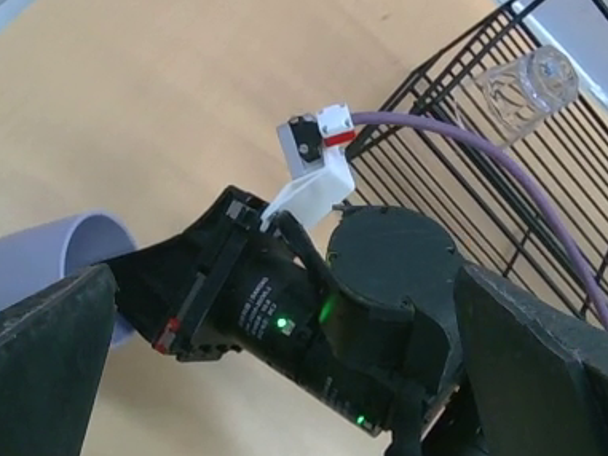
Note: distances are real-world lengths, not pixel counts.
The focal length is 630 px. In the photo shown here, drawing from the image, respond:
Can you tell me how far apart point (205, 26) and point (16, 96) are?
0.580 ft

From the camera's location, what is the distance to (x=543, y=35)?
81.3cm

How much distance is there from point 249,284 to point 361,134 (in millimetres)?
294

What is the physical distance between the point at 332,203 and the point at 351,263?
113 millimetres

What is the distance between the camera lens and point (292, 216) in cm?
35.5

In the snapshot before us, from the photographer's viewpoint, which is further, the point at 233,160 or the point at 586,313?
the point at 586,313

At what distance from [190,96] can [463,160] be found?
303 mm

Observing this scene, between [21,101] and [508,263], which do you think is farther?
[508,263]

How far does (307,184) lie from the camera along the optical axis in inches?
13.87

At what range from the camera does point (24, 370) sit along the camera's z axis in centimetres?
10.5

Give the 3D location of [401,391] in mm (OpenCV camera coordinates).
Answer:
(44, 74, 285)

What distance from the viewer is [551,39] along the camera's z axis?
821mm

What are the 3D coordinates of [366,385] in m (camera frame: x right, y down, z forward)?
(0.030, 0.076, 0.306)

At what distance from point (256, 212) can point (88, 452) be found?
0.218 metres

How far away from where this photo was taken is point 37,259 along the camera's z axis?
0.345 meters

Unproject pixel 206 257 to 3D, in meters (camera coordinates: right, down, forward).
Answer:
(-0.054, 0.016, 0.346)

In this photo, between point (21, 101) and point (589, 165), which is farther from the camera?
point (589, 165)

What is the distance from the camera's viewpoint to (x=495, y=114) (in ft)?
1.467

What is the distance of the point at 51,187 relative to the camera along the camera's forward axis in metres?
0.458

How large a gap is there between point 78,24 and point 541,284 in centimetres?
52.5

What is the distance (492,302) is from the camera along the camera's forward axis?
0.407 ft

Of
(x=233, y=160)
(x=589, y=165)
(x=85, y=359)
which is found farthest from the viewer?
(x=589, y=165)

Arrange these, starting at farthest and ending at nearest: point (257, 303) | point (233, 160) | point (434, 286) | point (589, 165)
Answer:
1. point (589, 165)
2. point (233, 160)
3. point (257, 303)
4. point (434, 286)
